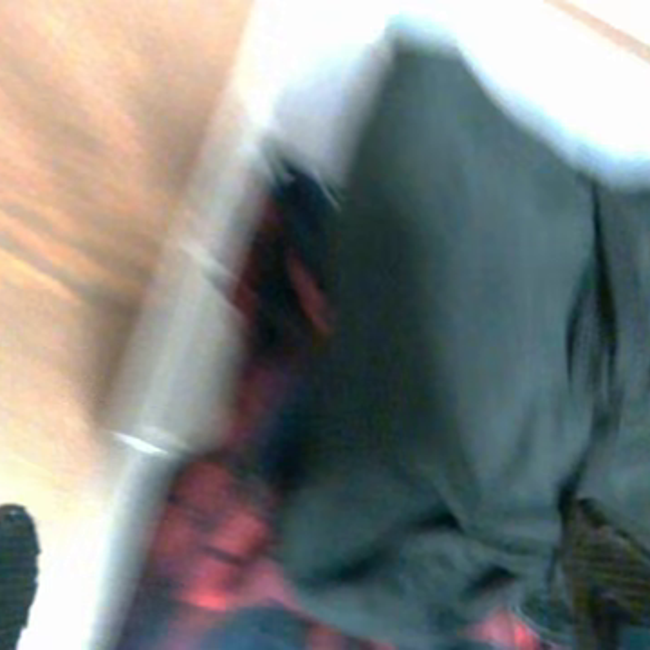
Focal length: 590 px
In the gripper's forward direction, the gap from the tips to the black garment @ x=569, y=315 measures 0.10 metres.
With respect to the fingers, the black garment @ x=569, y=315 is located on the right.
